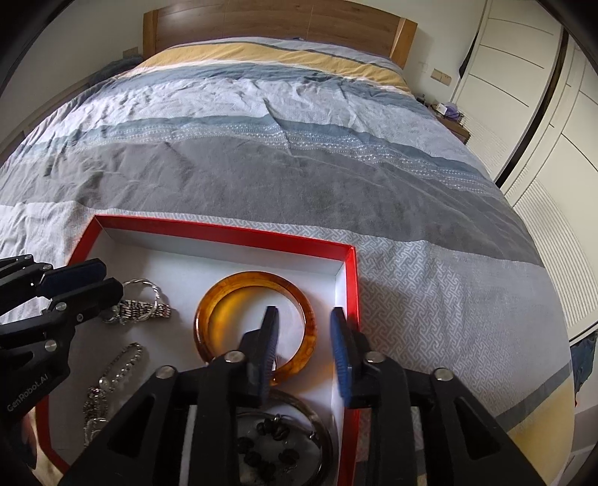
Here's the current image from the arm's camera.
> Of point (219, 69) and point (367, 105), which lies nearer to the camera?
point (367, 105)
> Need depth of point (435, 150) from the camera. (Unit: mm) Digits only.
395
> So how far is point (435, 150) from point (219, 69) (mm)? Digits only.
761
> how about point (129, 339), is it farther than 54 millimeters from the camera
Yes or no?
yes
